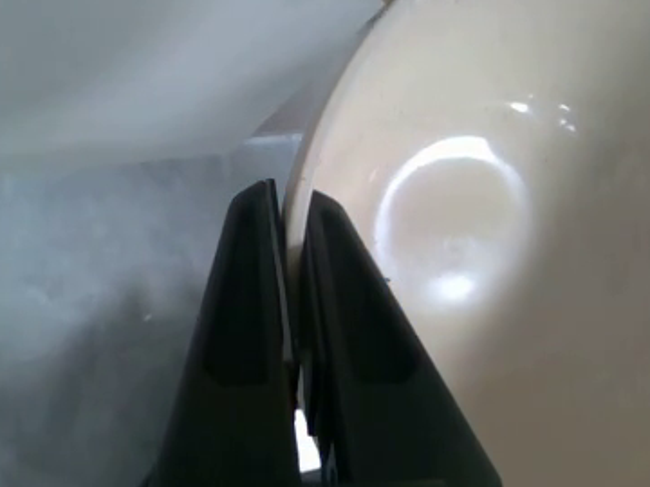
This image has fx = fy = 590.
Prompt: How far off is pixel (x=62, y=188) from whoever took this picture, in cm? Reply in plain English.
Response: Depth: 70.5 centimetres.

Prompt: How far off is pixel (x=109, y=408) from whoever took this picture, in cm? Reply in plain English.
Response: Depth: 73.6 centimetres.

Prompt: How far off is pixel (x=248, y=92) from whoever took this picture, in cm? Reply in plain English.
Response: Depth: 48.8 centimetres.

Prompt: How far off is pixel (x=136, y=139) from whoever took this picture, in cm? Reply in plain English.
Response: Depth: 58.4 centimetres.

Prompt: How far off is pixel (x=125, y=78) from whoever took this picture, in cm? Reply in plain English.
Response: Depth: 39.2 centimetres.

